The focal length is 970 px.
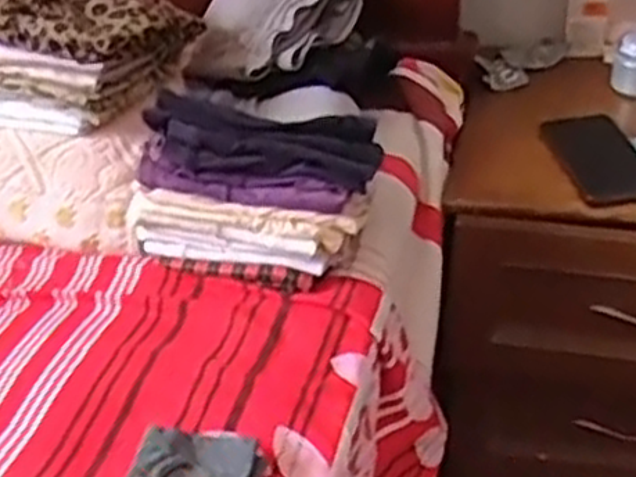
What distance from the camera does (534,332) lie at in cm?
97.6

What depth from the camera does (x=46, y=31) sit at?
869mm

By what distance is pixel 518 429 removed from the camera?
110.2 cm

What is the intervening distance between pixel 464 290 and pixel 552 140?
20.7 cm

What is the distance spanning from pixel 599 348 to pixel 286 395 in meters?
0.397

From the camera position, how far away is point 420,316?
0.907m

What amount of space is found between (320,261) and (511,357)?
0.313m

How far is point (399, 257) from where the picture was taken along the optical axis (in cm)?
89.7

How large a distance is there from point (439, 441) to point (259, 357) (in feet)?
0.645

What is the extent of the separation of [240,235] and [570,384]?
432 millimetres

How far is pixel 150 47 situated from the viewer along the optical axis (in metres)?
0.911

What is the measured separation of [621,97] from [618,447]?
39.7 centimetres

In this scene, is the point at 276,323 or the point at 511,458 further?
the point at 511,458

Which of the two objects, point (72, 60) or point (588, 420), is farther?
point (588, 420)

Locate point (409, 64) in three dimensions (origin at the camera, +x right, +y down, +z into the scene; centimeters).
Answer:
(10.0, -19.1, 106.9)

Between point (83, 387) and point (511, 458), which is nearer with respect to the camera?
point (83, 387)

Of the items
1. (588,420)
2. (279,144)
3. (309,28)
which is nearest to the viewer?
(279,144)

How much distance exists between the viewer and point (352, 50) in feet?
3.263

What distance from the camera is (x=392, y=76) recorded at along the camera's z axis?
3.423 feet

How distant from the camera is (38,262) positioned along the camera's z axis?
0.855 m

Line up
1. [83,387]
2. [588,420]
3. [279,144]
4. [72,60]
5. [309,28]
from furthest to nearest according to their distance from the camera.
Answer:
[588,420] → [309,28] → [72,60] → [279,144] → [83,387]

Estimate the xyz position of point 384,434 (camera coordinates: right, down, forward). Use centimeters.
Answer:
(5.4, 15.9, 78.5)

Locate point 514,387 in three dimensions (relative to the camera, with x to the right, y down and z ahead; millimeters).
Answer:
(212, 161, 1051)
